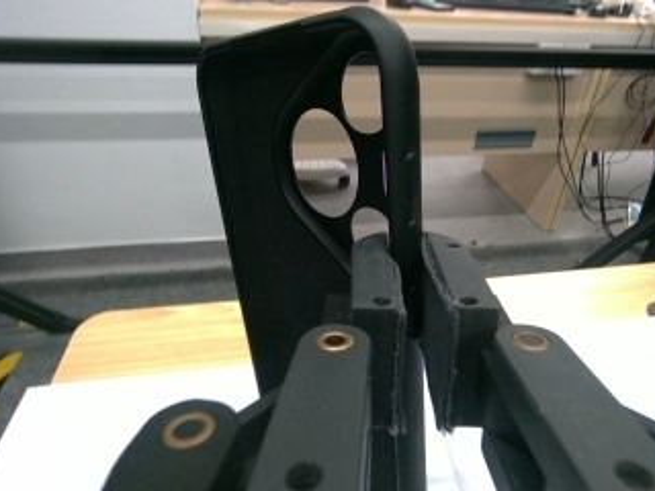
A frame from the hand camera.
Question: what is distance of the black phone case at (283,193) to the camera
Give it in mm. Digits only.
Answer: 123

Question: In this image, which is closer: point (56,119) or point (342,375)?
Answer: point (342,375)

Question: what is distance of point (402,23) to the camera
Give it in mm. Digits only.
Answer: 1162

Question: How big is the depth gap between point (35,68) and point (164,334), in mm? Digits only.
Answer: 731

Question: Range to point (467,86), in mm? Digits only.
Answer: 1313

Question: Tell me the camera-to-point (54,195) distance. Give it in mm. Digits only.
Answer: 1299

